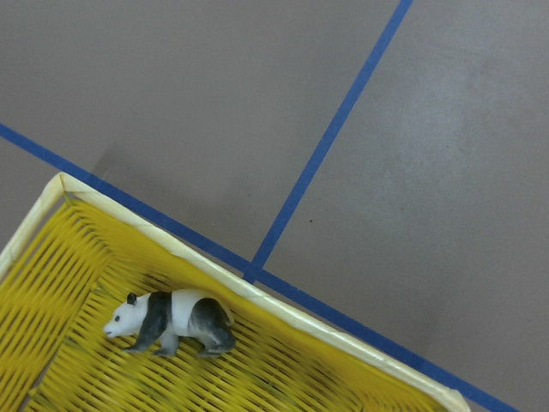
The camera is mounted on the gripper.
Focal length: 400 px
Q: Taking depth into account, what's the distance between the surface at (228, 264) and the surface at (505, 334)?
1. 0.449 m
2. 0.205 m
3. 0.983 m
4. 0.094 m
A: 2
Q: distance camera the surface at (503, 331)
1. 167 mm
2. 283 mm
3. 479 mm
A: 2
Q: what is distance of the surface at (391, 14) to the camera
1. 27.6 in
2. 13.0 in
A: 2
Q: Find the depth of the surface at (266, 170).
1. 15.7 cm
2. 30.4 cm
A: 2
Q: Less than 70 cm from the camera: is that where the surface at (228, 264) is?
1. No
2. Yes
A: 2
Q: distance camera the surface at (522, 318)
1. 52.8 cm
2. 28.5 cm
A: 2
